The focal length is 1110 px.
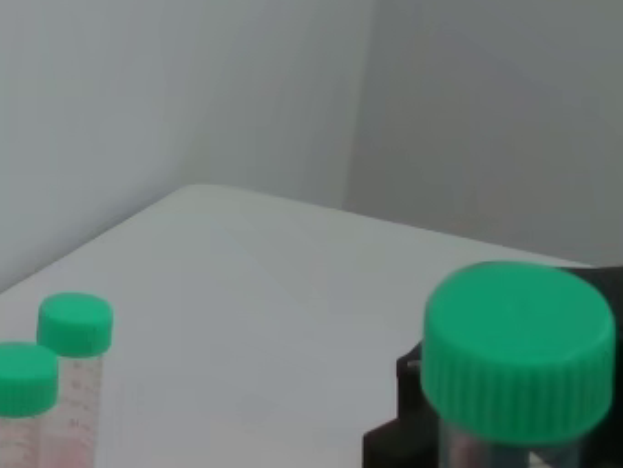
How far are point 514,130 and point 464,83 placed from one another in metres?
0.071

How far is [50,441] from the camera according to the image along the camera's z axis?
0.303m

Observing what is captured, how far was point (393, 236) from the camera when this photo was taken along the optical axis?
75.0cm

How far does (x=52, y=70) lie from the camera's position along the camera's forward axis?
594mm

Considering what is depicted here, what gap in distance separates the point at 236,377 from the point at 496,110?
72.4 cm

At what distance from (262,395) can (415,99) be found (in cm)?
73.9

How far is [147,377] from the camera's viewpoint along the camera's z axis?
523mm

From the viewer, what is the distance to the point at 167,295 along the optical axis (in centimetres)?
61.3

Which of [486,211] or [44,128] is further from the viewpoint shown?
[486,211]

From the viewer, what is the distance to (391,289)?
0.661 meters

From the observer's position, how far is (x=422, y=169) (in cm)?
123.9

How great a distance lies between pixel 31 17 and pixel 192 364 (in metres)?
0.198

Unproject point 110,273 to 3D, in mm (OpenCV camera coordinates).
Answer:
(-115, 23, 630)

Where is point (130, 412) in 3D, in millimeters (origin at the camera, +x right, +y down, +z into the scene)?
(-80, 79, 492)

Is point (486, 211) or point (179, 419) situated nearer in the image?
point (179, 419)

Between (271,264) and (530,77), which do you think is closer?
(271,264)

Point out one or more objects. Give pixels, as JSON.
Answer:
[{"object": "tube", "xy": [519, 377]}]

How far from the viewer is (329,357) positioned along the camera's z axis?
1.873 ft
